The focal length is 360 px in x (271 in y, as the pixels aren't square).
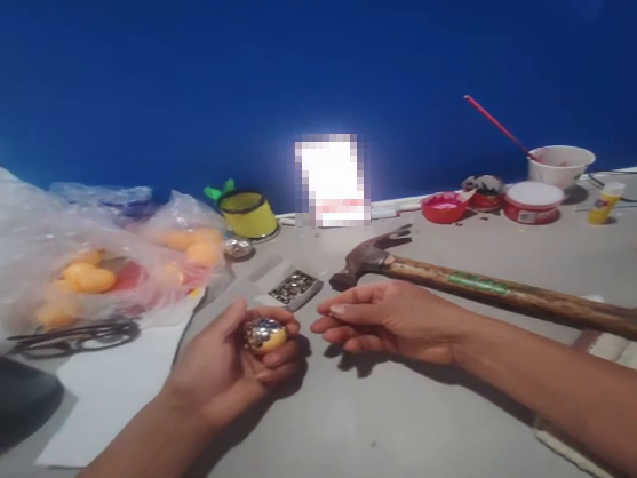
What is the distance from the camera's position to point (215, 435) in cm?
28.7

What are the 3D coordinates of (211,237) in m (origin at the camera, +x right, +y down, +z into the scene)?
(-0.138, -0.004, 0.484)

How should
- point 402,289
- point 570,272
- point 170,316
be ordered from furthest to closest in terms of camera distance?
1. point 170,316
2. point 570,272
3. point 402,289

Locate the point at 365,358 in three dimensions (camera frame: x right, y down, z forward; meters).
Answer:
(0.046, 0.151, 0.349)

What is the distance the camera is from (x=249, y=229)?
19.79 inches

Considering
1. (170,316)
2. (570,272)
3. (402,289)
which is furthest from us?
(170,316)

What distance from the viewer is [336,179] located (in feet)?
1.579

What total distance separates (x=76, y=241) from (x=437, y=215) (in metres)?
0.457

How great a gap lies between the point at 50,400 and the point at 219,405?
8.07 inches

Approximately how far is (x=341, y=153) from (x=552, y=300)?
33.1cm

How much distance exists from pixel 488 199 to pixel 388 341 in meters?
0.296

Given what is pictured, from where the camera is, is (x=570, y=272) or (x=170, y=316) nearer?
(x=570, y=272)

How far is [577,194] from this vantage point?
492mm

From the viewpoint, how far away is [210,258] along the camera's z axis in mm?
473

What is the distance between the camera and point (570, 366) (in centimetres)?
23.4

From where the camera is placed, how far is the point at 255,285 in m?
0.408

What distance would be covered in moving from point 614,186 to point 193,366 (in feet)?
1.598

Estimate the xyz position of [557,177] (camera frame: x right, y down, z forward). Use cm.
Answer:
(30.8, -10.6, 43.9)

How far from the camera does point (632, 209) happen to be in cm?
44.1

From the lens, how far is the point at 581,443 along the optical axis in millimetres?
237

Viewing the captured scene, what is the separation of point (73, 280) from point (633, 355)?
61.4 centimetres

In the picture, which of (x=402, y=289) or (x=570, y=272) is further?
(x=570, y=272)
